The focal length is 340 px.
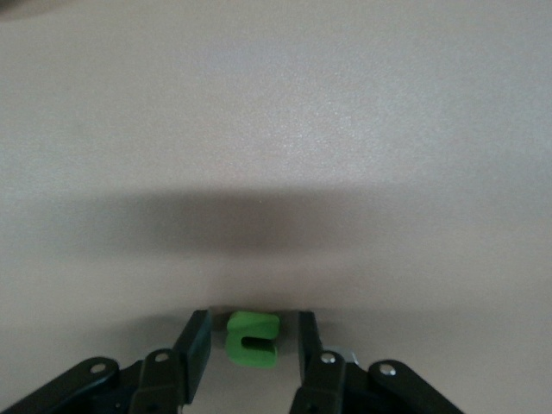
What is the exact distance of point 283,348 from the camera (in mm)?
162

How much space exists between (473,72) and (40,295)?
230mm

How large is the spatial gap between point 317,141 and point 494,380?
0.143 meters

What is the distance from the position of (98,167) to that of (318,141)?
0.104 m

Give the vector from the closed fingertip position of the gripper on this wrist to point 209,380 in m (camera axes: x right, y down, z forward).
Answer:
(-0.023, 0.026, 0.001)

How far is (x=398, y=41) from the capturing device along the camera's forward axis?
14.7cm

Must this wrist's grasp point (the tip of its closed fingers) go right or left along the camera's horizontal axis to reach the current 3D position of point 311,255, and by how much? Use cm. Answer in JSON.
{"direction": "right", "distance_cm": 2.7}

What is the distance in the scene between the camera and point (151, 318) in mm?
163

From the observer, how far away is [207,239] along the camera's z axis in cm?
15.8

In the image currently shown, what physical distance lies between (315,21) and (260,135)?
0.183 feet

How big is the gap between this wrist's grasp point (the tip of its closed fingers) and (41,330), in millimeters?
107

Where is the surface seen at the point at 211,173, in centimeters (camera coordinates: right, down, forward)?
(-3.1, -1.6, 15.5)

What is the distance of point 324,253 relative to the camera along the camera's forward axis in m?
0.157

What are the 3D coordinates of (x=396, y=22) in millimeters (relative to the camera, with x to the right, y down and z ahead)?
(52, -82, 147)

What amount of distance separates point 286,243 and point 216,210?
1.43 inches

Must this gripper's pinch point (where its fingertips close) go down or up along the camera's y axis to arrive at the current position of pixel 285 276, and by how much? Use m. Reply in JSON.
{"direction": "up", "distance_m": 0.027}

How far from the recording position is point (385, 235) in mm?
155

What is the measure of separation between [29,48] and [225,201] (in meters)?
0.115

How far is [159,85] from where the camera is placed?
15.2 cm

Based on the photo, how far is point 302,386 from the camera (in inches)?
3.75

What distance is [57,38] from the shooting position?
0.499 feet

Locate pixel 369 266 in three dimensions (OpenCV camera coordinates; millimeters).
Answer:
(43, 27, 157)
